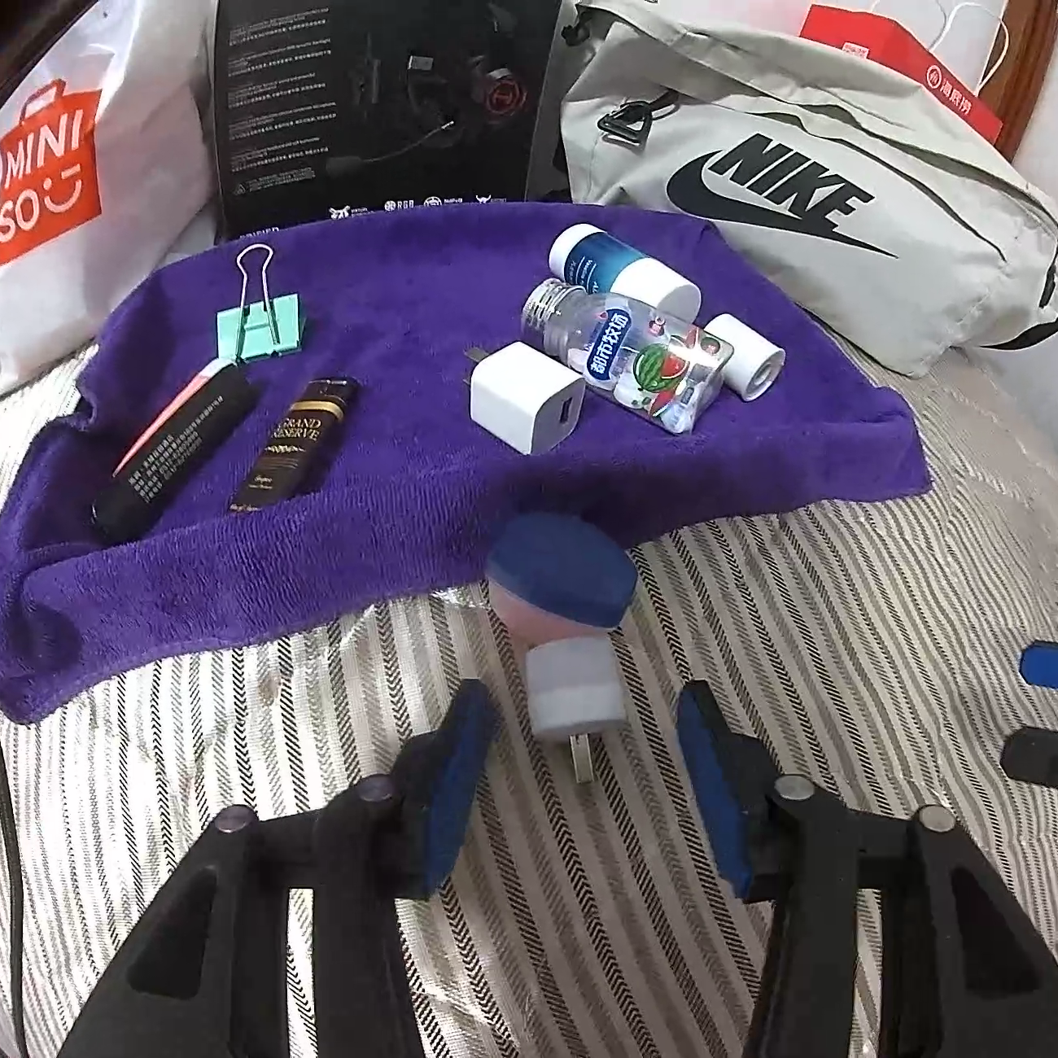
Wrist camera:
Sliding the small white cylinder at (747, 356) straight sideways out of the frame, which way is the longer trip, right or left? left
After a horizontal flip of the picture, would the white charger cube at (525, 397) sit further to the right or left than the black tube at (173, 456)? left
Seen by the camera, which item is not farther right, the striped bedcover at (877, 652) or the white plug adapter at (576, 701)? the white plug adapter
If a push sent the mint binder clip at (260, 326) sliding away from the blue-and-white bottle at (621, 269), which direction would it head from the camera's viewpoint, right or left? left
Would the camera flash's light be stronger by the time it reached the blue lid at (560, 583) than at the small white cylinder at (747, 356)? yes
From the camera's view, which side of the blue lid at (560, 583) should you push, left or right, to slide it away from the black tube at (173, 456)? left
